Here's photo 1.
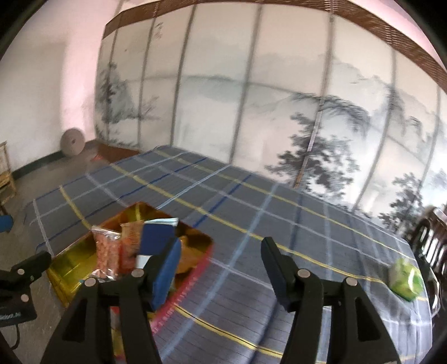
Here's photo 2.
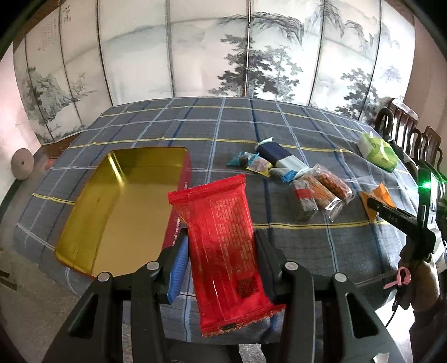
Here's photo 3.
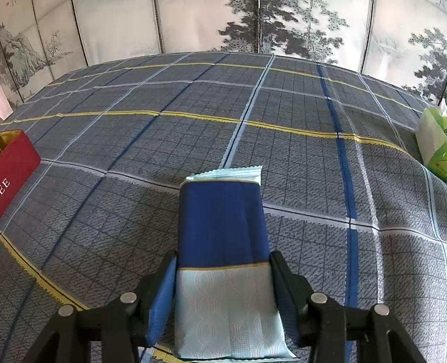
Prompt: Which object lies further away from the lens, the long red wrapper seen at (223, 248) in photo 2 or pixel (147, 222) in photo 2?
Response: Pixel (147, 222) in photo 2.

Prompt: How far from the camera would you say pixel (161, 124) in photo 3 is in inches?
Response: 9.4 inches.

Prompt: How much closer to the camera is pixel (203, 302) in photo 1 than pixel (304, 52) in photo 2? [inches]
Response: 20.8 inches.

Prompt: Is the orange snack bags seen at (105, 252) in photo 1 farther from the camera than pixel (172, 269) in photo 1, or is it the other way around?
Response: The orange snack bags seen at (105, 252) in photo 1.

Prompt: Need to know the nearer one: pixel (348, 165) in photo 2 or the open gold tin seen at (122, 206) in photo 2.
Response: The open gold tin seen at (122, 206) in photo 2.

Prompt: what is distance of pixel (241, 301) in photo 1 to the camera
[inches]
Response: 8.8 inches.

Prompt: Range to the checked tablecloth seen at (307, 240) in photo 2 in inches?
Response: 8.8 inches.

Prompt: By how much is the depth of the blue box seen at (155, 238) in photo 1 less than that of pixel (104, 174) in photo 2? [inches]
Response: 1.5 inches.

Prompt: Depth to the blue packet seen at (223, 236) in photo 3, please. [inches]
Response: 4.6 inches.

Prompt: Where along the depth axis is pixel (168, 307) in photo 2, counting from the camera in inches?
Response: 6.4 inches.

